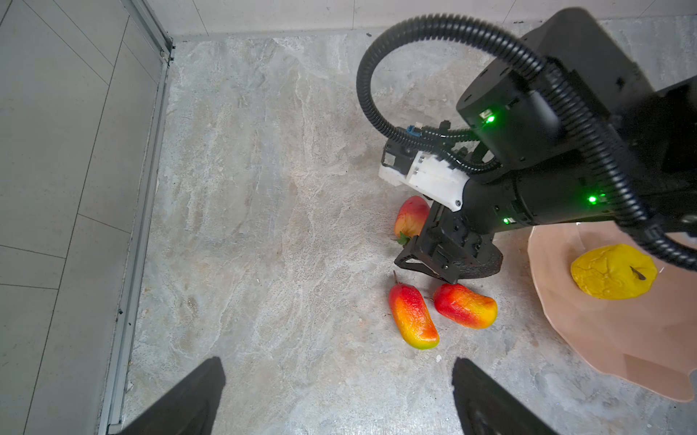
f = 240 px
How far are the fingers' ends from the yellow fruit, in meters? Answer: approx. 0.422 m
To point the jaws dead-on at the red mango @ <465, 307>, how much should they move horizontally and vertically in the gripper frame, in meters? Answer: 0.163 m to the right, 0.141 m down
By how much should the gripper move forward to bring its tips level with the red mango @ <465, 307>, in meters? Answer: approx. 0.171 m
